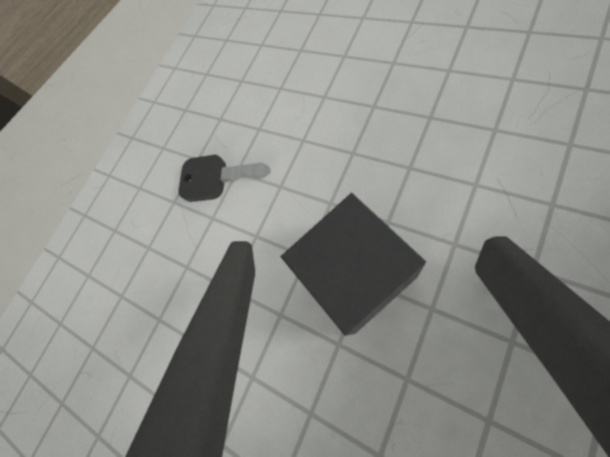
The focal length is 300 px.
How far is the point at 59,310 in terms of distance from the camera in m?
0.134

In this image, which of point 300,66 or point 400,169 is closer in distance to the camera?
point 400,169

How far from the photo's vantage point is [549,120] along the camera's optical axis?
10.4 cm

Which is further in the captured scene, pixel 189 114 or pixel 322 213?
pixel 189 114

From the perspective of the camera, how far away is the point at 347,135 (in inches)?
4.85

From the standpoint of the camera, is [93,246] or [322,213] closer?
[322,213]

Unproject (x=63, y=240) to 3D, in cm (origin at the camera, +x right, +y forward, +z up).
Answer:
(-11.8, 14.6, -0.6)

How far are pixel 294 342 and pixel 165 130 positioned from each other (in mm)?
121

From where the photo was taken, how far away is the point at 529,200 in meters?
0.098

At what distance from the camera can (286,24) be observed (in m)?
0.152

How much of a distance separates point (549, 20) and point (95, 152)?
0.215m

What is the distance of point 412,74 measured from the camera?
124mm

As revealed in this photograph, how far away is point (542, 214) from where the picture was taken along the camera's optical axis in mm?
96

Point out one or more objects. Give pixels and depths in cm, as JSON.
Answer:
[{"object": "key", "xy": [213, 176], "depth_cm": 13.0}, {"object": "block", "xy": [353, 264], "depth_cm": 7.8}]

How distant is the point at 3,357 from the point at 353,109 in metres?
0.189

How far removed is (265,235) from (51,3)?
2.339 m

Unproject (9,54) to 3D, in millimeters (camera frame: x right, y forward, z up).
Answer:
(-1534, 1555, 902)

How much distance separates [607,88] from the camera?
0.336 ft
